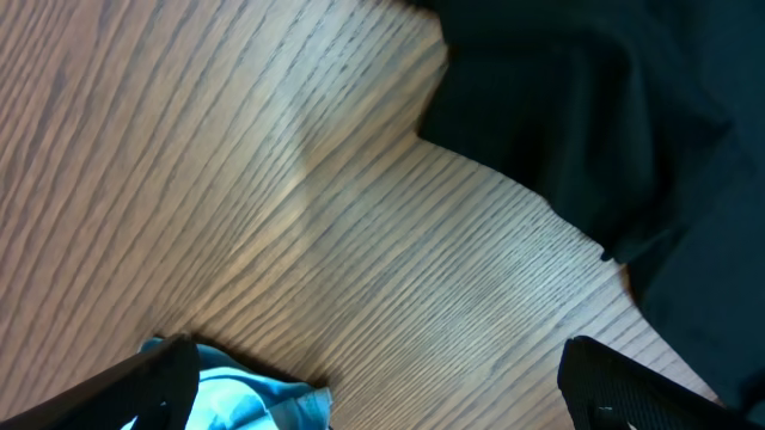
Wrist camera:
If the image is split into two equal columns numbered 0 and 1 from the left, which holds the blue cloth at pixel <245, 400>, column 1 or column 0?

column 0

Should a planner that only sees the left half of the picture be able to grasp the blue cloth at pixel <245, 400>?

yes

